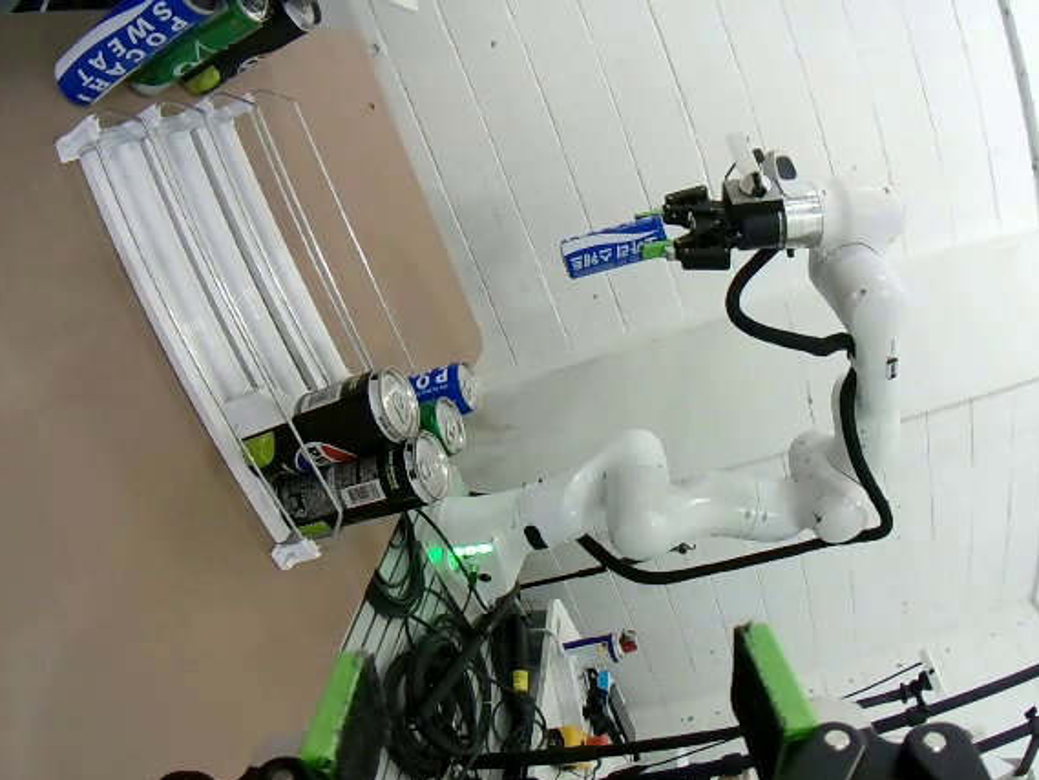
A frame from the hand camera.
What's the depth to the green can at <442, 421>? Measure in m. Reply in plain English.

The camera sees the green can at <442, 421> at a depth of 0.542 m.

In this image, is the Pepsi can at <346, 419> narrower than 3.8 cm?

No

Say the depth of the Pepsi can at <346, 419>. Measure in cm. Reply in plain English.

From the viewpoint of this photo, the Pepsi can at <346, 419> is 43.9 cm away.

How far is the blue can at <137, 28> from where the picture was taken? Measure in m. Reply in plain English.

From the viewpoint of this photo, the blue can at <137, 28> is 0.305 m away.

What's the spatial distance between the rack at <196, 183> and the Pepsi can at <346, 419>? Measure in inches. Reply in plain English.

Measured in 3D, the distance from the rack at <196, 183> to the Pepsi can at <346, 419> is 10.4 in.

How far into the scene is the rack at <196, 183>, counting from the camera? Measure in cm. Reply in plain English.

In this image, the depth of the rack at <196, 183> is roughly 46.8 cm.

